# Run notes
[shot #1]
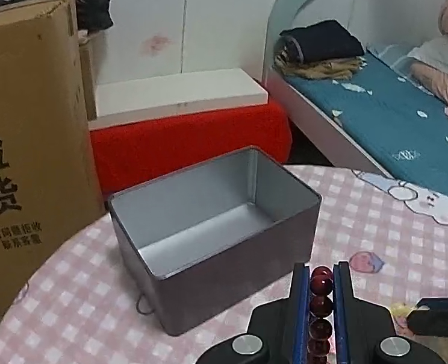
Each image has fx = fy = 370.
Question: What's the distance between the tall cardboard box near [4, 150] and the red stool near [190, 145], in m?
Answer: ~0.720 metres

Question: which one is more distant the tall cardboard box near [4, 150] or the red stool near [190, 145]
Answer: The red stool

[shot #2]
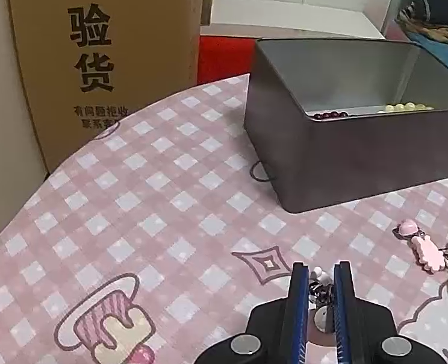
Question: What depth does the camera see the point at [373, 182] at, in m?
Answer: ~0.221 metres

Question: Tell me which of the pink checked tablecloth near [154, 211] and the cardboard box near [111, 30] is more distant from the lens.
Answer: The cardboard box

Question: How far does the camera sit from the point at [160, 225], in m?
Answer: ~0.211 metres

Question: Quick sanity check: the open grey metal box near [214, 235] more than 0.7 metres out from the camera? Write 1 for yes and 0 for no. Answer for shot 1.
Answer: 0

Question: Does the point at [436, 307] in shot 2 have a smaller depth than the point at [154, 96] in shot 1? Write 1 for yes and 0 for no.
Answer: 1

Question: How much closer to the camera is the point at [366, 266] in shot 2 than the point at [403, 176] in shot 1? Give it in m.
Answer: 0.725 metres

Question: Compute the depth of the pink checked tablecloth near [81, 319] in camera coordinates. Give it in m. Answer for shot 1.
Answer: ~0.270 metres

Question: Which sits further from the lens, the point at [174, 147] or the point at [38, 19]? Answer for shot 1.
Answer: The point at [174, 147]

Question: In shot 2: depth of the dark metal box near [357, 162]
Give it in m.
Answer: ~0.201 metres

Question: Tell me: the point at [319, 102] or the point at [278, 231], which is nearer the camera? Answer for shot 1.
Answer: The point at [278, 231]

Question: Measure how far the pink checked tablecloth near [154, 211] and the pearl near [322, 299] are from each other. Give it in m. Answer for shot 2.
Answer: ~0.116 metres

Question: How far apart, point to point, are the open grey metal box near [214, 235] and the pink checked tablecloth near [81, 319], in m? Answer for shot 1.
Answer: ~0.144 metres

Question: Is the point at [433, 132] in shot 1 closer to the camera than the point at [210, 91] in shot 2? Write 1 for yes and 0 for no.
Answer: 0

